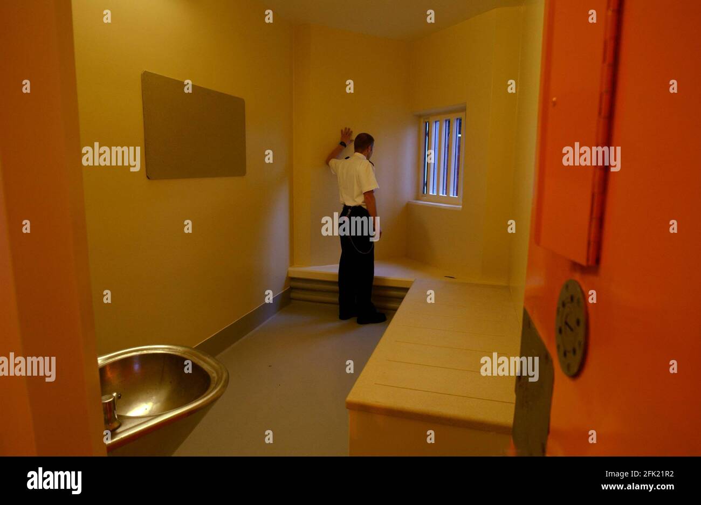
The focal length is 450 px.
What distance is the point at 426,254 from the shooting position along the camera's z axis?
14.9ft

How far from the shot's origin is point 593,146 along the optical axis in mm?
591

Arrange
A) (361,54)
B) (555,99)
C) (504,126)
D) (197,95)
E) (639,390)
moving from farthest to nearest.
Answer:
(361,54), (504,126), (197,95), (555,99), (639,390)

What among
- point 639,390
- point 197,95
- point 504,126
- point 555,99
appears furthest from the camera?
point 504,126

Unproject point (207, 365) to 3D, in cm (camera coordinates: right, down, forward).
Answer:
(-52, 41, 164)

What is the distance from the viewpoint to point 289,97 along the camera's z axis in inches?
163

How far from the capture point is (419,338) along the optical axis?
2357 mm

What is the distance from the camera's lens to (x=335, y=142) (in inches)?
170

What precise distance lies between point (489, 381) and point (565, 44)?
4.74ft

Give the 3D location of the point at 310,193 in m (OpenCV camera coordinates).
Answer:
(-0.38, -0.56, 4.27)

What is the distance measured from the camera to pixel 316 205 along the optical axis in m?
4.32

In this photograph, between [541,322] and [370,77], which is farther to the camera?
[370,77]

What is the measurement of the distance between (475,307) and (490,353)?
2.83 ft

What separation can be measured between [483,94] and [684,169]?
3.55m

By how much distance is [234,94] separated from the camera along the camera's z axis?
3.22m

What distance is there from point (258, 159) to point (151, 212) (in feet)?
4.26

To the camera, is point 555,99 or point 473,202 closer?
point 555,99

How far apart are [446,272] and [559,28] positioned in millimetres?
3511

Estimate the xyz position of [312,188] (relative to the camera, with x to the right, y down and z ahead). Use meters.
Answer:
(-0.36, -0.60, 4.27)

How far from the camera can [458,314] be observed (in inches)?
112

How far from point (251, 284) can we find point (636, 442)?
335 cm

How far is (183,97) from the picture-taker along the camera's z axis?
2680 millimetres

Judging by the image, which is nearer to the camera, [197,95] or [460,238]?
[197,95]
